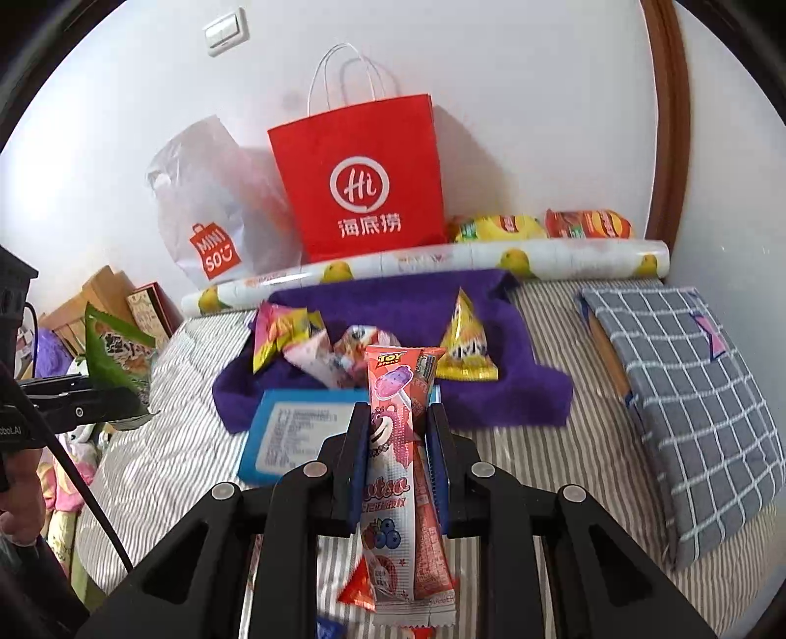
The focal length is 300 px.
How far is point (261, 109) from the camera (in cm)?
38.7
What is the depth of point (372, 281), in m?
0.417
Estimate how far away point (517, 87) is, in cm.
34.7
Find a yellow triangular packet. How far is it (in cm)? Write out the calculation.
Location: (467, 344)
Endpoints: (467, 296), (467, 381)
Span in pixels = 381 - 296 = 85 px
True span ~ 8.5 cm
Distance from the camera = focal length * true span / span in pixels = 300 * 8.5 / 85 = 30.0 cm
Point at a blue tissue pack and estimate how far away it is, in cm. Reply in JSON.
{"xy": [294, 433], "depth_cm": 21.7}
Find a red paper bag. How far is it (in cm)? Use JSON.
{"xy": [363, 181], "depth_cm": 38.2}
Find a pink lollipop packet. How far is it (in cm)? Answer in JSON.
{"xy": [393, 442], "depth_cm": 10.0}
